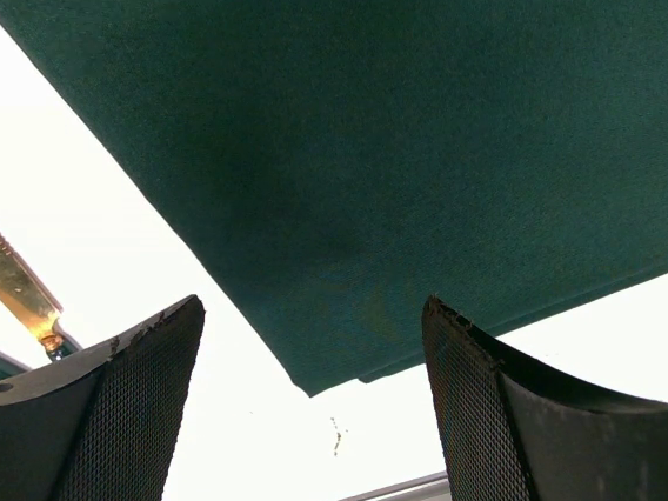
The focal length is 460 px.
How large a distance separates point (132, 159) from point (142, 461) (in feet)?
0.29

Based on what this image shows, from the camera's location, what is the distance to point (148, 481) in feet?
0.35

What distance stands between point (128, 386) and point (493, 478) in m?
0.07

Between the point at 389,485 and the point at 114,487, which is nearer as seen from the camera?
the point at 114,487

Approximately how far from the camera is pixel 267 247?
170 millimetres

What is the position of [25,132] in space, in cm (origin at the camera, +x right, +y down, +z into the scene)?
(-9.8, -3.8, 14.4)

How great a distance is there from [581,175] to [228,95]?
0.12 m

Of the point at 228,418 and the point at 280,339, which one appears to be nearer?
the point at 280,339

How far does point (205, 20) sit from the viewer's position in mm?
123

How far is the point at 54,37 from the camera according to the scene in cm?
12.1

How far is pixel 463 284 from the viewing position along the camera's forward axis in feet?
0.62

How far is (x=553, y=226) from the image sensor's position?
17.4cm

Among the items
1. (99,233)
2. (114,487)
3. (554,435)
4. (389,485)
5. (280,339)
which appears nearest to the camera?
(554,435)

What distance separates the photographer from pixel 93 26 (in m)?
0.12

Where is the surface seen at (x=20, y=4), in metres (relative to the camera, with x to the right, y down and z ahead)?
(-0.080, -0.063, 0.115)

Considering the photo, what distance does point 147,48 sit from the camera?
0.13m

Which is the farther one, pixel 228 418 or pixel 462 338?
pixel 228 418

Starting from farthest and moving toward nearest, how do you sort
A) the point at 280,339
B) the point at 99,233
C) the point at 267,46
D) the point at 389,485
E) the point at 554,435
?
the point at 389,485
the point at 280,339
the point at 99,233
the point at 267,46
the point at 554,435

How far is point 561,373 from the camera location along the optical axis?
87 mm

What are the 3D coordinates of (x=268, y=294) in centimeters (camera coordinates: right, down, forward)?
(-2.6, 1.7, 18.3)

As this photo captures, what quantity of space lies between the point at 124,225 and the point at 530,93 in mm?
145

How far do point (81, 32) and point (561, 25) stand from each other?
132mm

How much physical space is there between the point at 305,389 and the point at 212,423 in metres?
0.07
